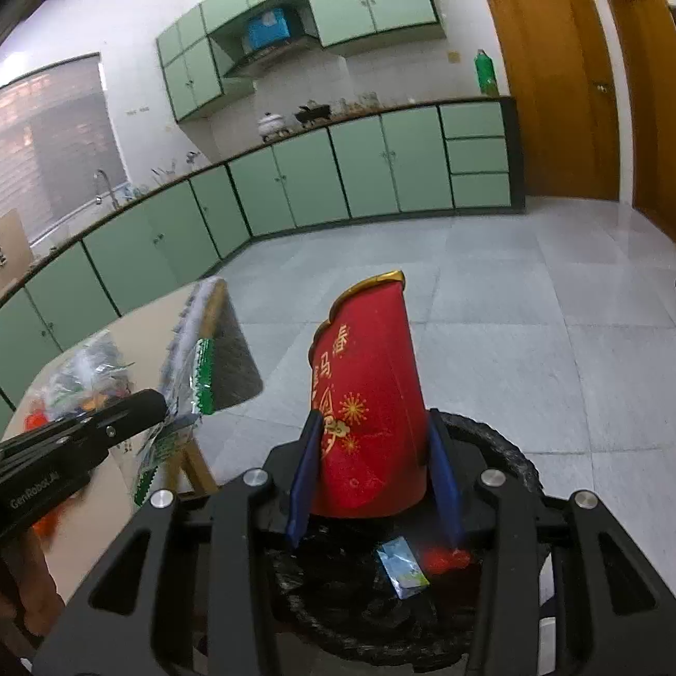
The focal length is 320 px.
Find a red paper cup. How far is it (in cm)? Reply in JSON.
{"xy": [368, 394], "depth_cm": 10.1}
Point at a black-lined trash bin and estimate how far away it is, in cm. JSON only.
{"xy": [504, 458], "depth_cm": 34.2}
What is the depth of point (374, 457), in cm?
9.7
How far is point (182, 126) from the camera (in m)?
1.987
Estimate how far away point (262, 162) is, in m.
1.974
